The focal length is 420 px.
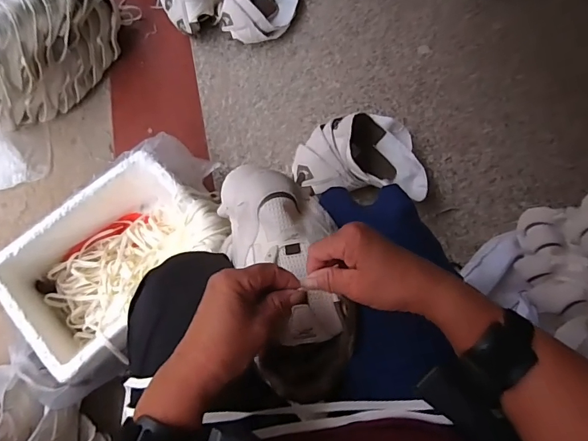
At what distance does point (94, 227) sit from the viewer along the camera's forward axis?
838 mm

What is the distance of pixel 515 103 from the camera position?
1.076m

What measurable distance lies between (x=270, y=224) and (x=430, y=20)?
1.012 meters

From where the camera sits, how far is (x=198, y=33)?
1078 mm

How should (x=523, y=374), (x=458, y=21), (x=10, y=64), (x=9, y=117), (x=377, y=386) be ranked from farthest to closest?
(x=458, y=21)
(x=9, y=117)
(x=10, y=64)
(x=377, y=386)
(x=523, y=374)

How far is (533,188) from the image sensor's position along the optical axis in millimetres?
963

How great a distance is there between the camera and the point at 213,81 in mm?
1047

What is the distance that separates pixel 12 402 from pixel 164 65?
788 millimetres

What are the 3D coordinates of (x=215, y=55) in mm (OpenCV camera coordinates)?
(-210, -442, 1078)

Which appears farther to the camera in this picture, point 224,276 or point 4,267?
point 4,267

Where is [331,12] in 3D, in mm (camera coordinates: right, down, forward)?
(108, -603, 1159)

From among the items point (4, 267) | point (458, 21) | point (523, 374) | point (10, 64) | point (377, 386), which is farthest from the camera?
point (458, 21)

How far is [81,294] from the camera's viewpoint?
79.2cm

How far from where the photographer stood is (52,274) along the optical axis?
811mm

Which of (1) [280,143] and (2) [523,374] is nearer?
(2) [523,374]

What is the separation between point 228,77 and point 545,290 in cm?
84.9

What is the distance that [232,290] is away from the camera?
338 mm

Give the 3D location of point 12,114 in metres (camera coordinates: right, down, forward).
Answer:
(-0.663, -0.251, 0.963)

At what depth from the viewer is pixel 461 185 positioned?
3.209 ft

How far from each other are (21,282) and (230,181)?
49.3cm

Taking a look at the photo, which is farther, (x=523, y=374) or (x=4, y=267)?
(x=4, y=267)

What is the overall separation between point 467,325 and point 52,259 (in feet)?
2.454

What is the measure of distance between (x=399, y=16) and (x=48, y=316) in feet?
3.736
